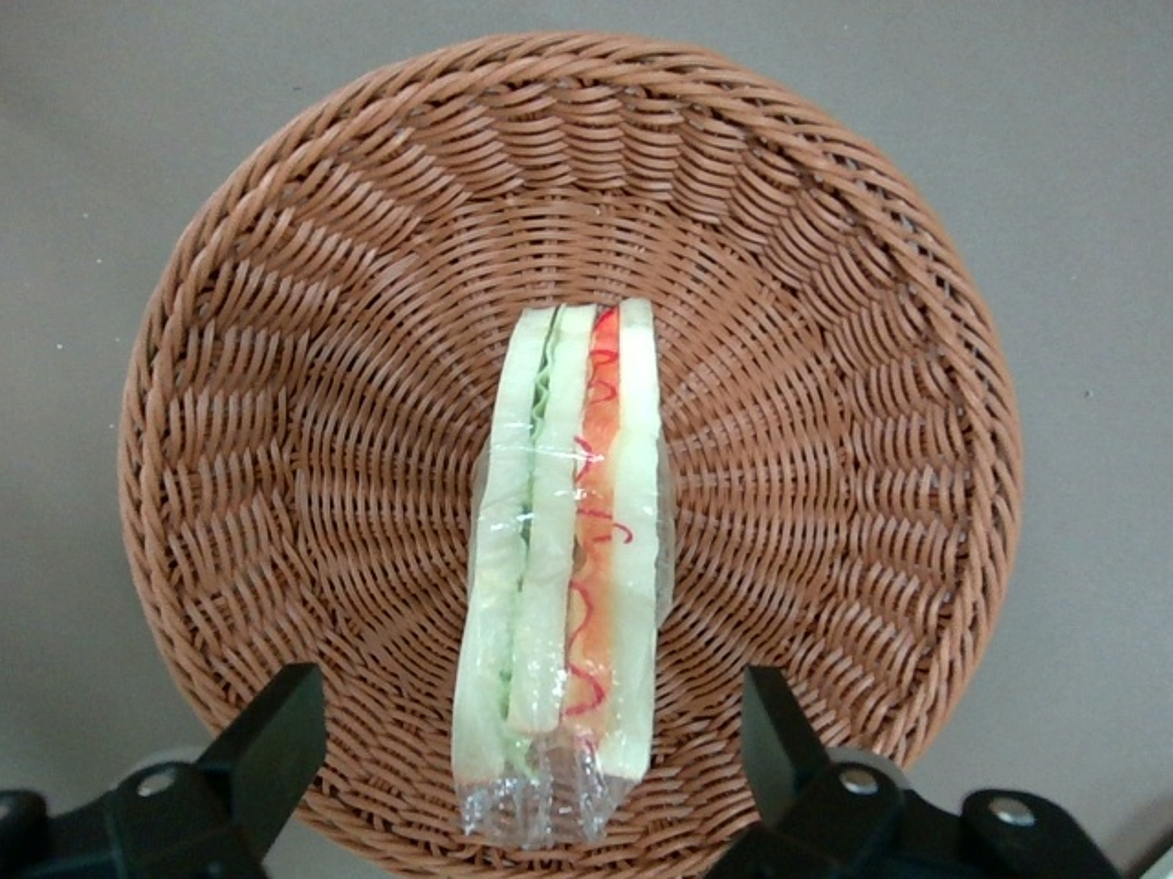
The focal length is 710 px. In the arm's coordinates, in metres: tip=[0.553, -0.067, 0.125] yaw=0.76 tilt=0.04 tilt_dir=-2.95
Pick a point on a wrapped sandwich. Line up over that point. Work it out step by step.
Wrapped sandwich: at (561, 588)
Going straight down, the gripper lands at: (540, 666)
Gap right in the image: about 0.004 m
Gap up in the image: about 0.014 m
Image right, in the arm's axes = (cos(yaw), sin(yaw)) = (cos(0.76), sin(0.76)) = (0.725, 0.689)
Image up, in the arm's axes = (-sin(yaw), cos(yaw)) = (-0.689, 0.725)
Move = gap right * image right + gap up * image up = 0.004 * (0.725, 0.689) + 0.014 * (-0.689, 0.725) = (-0.007, 0.013) m
Target = tip + move = (0.553, -0.067) + (-0.007, 0.013) = (0.546, -0.054) m
Distance to move = sqrt((-0.007)^2 + 0.013^2) = 0.015 m
Lined up before the move (within 0.02 m)? 0.015 < 0.02, so yes
